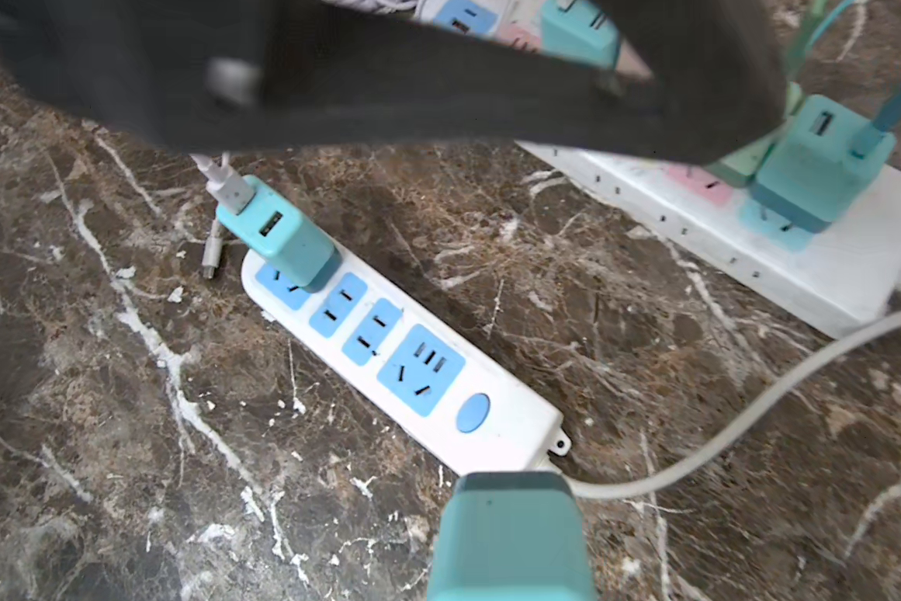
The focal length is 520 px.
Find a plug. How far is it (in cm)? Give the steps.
Pixel: (826, 158)
Edge pixels: (772, 149), (854, 199)
Size in pixels = √((854 − 772)² + (199 − 149)²) = 96 px
Actual size ≈ 3.9 cm
Depth = focal length × actual size ÷ size in pixels = 520 × 3.9 ÷ 96 = 21.1 cm
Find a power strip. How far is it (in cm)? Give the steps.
Pixel: (464, 408)
Edge pixels: (371, 400), (435, 316)
Size in pixels = √((435 − 371)² + (400 − 316)²) = 106 px
Actual size ≈ 5.0 cm
Depth = focal length × actual size ÷ size in pixels = 520 × 5.0 ÷ 106 = 24.5 cm
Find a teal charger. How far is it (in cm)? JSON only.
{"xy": [511, 592], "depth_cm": 7.2}
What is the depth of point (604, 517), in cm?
26.0
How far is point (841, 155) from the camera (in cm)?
21.4
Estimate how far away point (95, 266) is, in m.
0.327
